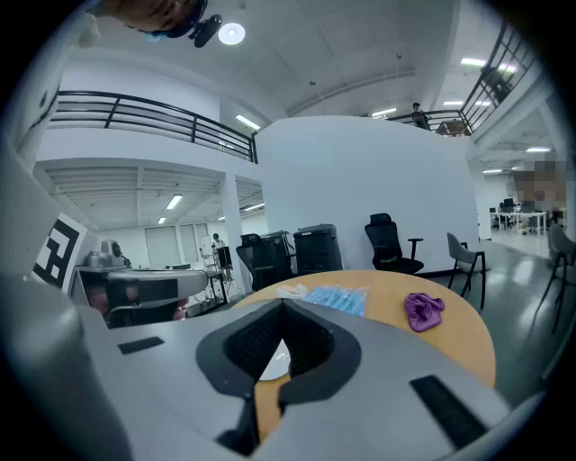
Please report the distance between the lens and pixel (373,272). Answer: 734 millimeters.
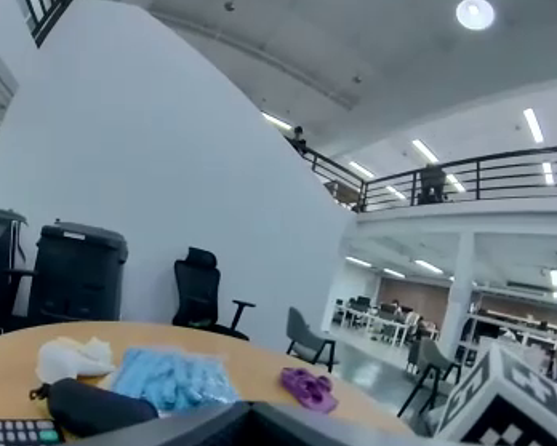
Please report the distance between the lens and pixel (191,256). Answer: 2083 millimeters.
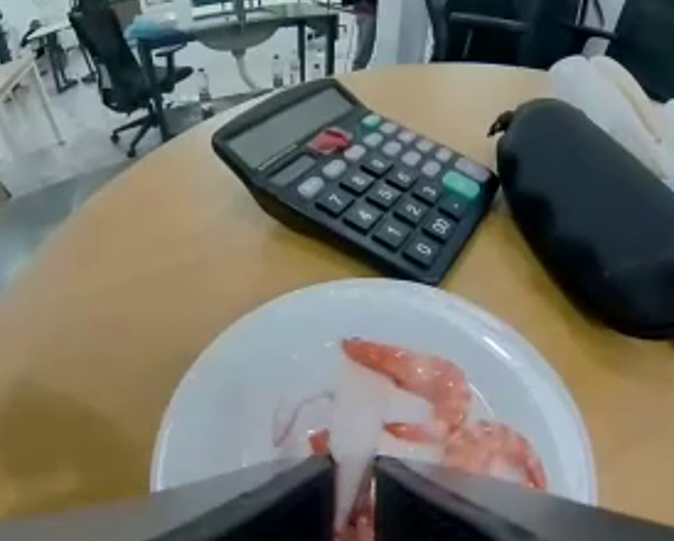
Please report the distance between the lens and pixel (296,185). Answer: 195 millimeters.
